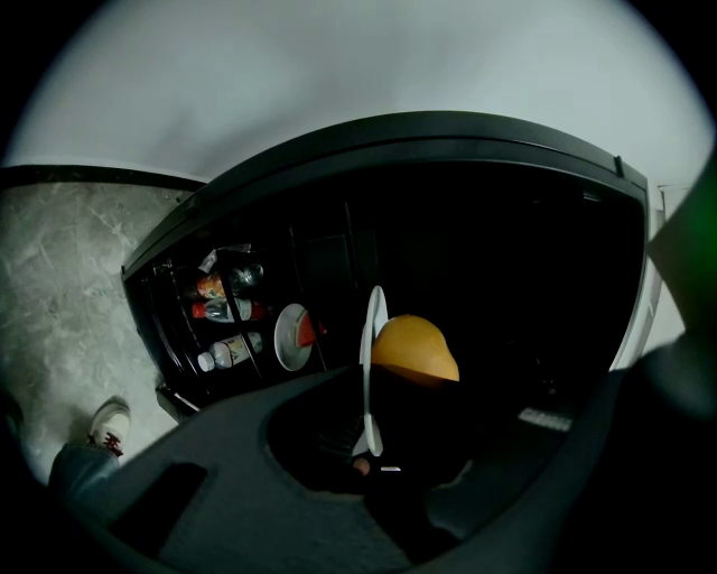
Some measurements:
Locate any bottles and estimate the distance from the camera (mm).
[224, 312], 334 millimeters
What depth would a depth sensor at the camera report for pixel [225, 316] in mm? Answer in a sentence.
The range from the camera to pixel [225, 316] is 340 millimeters.
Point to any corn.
I can't tell, because I don't see any corn.
